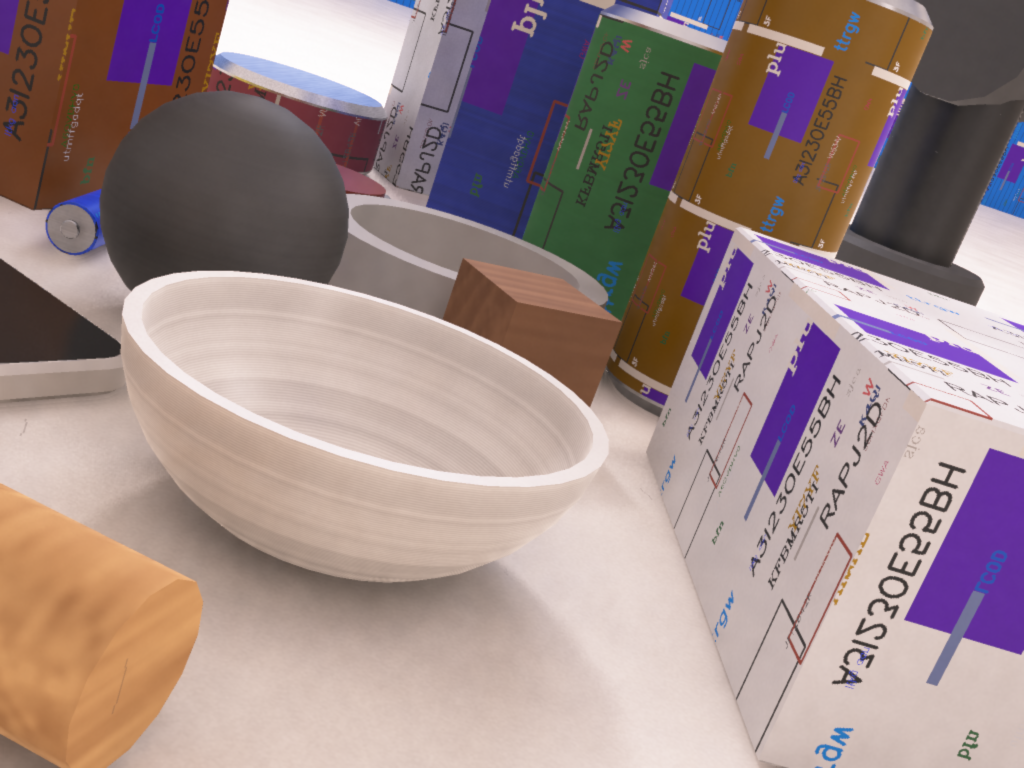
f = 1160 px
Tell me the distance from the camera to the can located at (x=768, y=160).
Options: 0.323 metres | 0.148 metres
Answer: 0.323 metres
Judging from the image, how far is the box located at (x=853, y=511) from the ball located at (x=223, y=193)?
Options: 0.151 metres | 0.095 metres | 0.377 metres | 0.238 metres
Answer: 0.151 metres
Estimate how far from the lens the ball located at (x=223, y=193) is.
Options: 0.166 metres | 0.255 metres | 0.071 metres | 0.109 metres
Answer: 0.255 metres
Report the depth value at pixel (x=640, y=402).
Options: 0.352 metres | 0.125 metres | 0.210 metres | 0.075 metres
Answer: 0.352 metres
